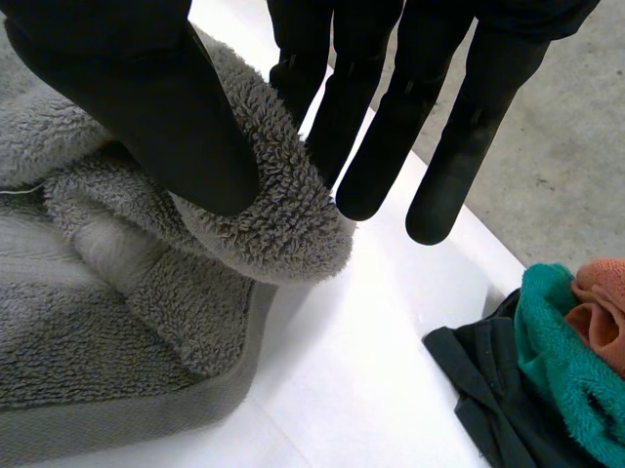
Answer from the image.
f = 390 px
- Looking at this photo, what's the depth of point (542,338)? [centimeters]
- It's about 27.3 centimeters away.
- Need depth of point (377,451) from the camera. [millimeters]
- 218 millimeters, roughly.
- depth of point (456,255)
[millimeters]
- It's 467 millimeters away.
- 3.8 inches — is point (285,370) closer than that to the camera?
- no
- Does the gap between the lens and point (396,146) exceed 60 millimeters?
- yes
